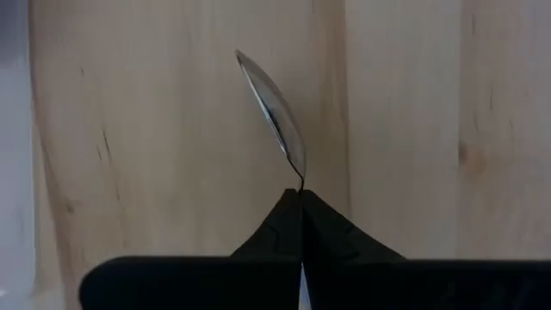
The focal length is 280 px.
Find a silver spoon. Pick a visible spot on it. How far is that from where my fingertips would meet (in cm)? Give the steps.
Where the fingertips would meet: pixel (303, 206), depth: about 11.0 cm
Silver spoon: pixel (275, 112), depth: about 11.0 cm
Forward = object depth - fingertip depth = 11.0 - 11.0 = 0.0 cm
Right of the fingertips: about -1.1 cm
Down from the fingertips: about -3.7 cm
Total distance = sqrt(forward^2 + right^2 + down^2) = sqrt(0.0^2 + (-1.1)^2 + (-3.7)^2) = 3.9 cm
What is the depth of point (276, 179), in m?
0.119
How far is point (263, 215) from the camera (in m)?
0.121
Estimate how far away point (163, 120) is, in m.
0.119
